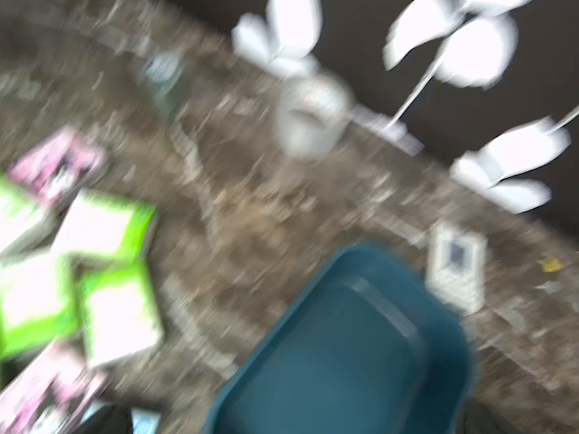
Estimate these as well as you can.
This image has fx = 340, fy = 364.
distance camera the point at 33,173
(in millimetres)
329mm.
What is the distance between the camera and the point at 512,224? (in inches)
19.8in.
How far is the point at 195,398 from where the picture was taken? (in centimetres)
30.5cm.
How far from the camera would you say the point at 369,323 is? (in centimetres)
37.2cm.
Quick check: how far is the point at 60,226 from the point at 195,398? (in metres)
0.205m.
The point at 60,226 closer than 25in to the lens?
Yes.
